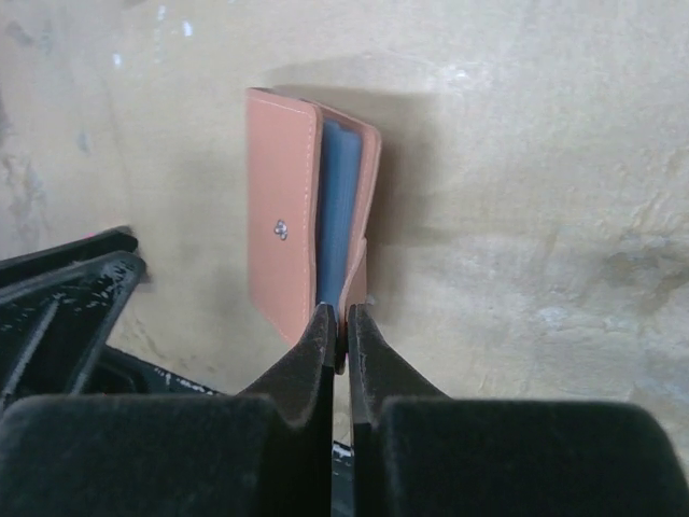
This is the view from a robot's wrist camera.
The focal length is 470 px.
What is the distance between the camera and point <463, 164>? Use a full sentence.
By my estimate, point <463, 164> is 17.5 centimeters from the camera.
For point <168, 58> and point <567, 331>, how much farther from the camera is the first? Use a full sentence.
Seen from the camera, point <168, 58> lies further off than point <567, 331> by about 8.3 centimeters.
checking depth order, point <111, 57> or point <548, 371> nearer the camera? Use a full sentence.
In the depth comparison of point <111, 57> and point <548, 371>, the closer one is point <548, 371>.
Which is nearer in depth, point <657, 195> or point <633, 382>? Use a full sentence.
In this photo, of point <657, 195> and point <633, 382>, the one closer to the camera is point <657, 195>.
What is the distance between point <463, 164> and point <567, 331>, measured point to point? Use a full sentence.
The Euclidean distance from point <463, 164> to point <567, 331> measures 7.3 centimeters.
